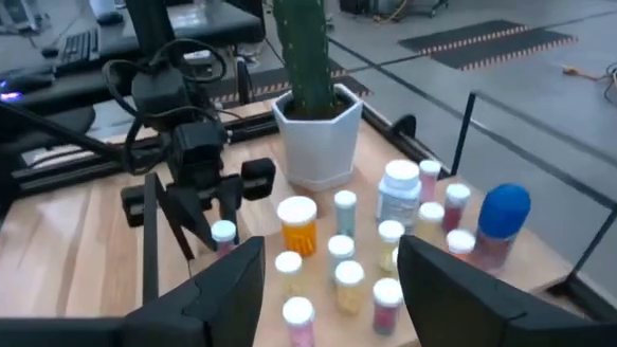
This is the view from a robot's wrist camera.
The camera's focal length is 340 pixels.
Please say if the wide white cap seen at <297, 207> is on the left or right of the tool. Confirmed: left.
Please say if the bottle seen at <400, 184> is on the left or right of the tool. Confirmed: right.
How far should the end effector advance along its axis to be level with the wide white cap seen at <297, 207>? It's 27.1 centimetres.
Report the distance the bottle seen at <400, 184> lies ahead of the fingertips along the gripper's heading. Roughly 28.7 centimetres ahead of the tips.
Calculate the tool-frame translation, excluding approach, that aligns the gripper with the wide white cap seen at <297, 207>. Move the gripper 1.3 centimetres left and 10.0 centimetres down.
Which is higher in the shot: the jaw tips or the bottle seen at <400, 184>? The bottle seen at <400, 184> is higher in the shot.
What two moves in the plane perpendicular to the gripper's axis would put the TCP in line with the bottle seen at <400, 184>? The in-plane displacement from the gripper axis to the bottle seen at <400, 184> amounts to 10.8 centimetres right and 7.7 centimetres down.
